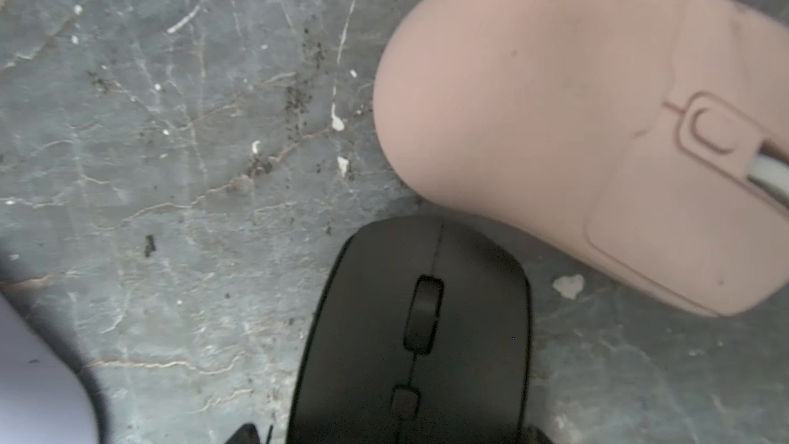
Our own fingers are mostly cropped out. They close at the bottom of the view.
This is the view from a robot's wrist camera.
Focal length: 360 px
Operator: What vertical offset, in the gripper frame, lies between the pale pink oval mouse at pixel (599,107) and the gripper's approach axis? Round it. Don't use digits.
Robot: up by three inches
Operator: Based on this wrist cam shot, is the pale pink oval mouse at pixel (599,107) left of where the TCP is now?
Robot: no
